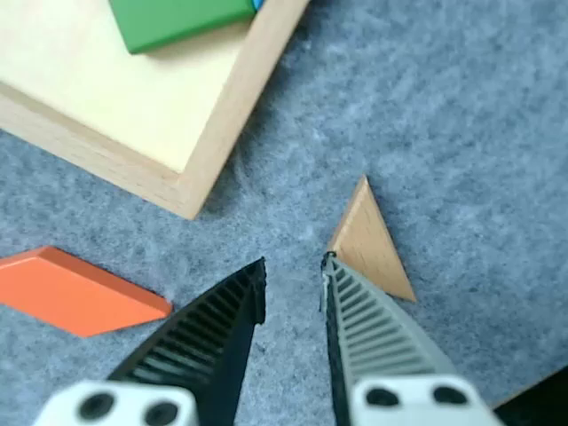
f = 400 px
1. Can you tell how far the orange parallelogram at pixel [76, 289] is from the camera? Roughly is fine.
Around 14 centimeters.
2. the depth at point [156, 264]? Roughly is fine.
Around 14 centimeters.
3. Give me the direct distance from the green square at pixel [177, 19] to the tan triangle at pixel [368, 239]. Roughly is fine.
Around 8 centimeters.
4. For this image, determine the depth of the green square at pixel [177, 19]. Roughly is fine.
Around 10 centimeters.
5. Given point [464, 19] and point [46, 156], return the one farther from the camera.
Point [46, 156].
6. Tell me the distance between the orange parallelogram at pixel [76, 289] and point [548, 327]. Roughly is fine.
Around 17 centimeters.
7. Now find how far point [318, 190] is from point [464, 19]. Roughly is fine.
Around 6 centimeters.
